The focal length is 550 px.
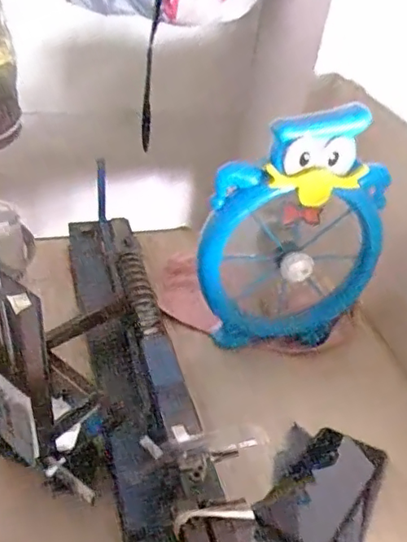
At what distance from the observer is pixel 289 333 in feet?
2.54

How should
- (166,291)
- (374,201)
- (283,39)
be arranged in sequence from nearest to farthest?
(374,201)
(166,291)
(283,39)

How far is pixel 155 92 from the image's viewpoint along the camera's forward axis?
118.5cm

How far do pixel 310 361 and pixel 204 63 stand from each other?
2.136ft

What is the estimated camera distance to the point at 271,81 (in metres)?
1.23

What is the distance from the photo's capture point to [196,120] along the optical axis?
4.304 feet

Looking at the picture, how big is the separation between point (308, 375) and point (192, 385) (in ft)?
0.53

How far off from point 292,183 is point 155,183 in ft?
2.89

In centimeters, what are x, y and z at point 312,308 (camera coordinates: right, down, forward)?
(14.9, 5.4, 77.4)

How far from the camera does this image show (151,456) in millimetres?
430

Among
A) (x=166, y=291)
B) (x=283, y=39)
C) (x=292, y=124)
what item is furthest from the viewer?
(x=283, y=39)

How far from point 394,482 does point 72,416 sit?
16.27 inches

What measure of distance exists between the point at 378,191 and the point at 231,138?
0.74 m

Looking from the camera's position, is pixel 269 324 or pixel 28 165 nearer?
pixel 269 324

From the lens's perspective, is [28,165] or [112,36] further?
[28,165]

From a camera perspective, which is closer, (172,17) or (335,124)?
(335,124)

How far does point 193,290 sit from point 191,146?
0.59 meters

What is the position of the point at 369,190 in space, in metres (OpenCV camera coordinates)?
(0.192, -0.091, 0.678)

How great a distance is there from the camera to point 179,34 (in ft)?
3.31

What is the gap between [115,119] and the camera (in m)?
1.26

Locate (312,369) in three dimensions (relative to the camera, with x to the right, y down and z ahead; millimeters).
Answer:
(150, 137, 763)

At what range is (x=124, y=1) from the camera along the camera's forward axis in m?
0.95

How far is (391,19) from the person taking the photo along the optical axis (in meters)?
1.09
